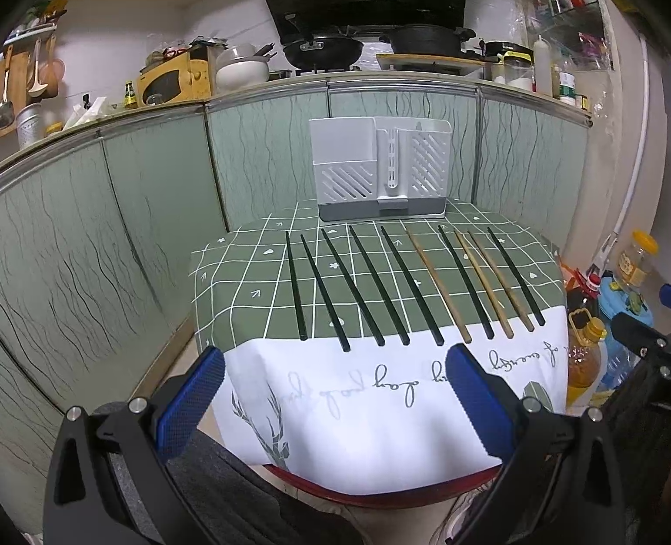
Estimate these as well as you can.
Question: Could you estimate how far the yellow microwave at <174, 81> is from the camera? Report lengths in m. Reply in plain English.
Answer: From the viewpoint of this photo, the yellow microwave at <174, 81> is 0.797 m away.

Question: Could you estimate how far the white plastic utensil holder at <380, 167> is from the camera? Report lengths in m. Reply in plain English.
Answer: From the viewpoint of this photo, the white plastic utensil holder at <380, 167> is 0.417 m away.

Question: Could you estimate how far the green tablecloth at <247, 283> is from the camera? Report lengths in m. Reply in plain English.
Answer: From the viewpoint of this photo, the green tablecloth at <247, 283> is 0.330 m away.

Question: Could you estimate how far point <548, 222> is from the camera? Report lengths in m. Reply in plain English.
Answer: From the viewpoint of this photo, point <548, 222> is 0.701 m away.

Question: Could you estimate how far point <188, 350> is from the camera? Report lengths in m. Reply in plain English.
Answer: From the viewpoint of this photo, point <188, 350> is 0.797 m away.

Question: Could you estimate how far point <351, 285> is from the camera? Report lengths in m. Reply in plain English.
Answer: From the viewpoint of this photo, point <351, 285> is 0.315 m away.

